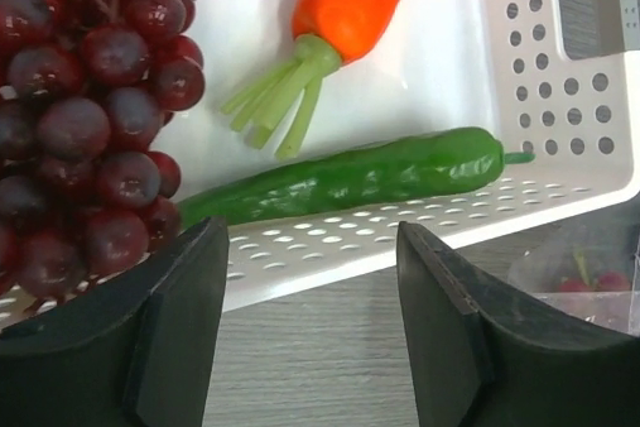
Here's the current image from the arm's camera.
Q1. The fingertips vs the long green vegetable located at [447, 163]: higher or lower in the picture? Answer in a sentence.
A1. The fingertips are lower in the picture.

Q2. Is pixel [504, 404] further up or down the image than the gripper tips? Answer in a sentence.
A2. In the image, pixel [504, 404] appears further down.

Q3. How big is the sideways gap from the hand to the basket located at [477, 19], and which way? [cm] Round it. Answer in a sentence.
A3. Centering the tool tip on the basket located at [477, 19] calls for a sideways translation of 9 centimeters to the right.

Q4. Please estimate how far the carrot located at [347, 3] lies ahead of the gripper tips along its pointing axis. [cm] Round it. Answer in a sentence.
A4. In the pointing direction, the distance still to close between the jaws and the carrot located at [347, 3] is 12 centimeters.

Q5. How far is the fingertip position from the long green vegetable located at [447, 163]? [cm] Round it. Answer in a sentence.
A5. Distance from the claw tips to the long green vegetable located at [447, 163] is estimated at 12 centimeters.

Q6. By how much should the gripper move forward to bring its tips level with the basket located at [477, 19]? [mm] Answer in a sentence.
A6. The remaining forward travel before the fingers are even with the basket located at [477, 19] is 178 millimeters.

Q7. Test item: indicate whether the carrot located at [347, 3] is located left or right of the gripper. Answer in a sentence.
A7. Aligning the TCP with the carrot located at [347, 3] requires a shift to the right.

